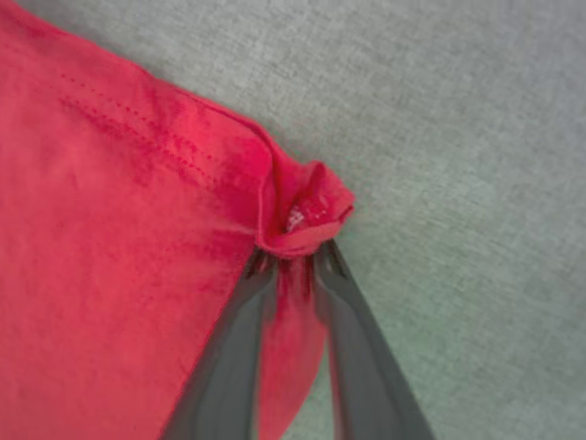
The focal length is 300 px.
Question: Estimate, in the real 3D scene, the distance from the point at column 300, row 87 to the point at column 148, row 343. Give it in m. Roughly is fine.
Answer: 0.10

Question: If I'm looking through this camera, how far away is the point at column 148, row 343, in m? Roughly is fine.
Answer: 0.10

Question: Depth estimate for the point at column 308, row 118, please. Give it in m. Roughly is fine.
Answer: 0.09

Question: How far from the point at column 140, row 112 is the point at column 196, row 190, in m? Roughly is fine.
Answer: 0.03

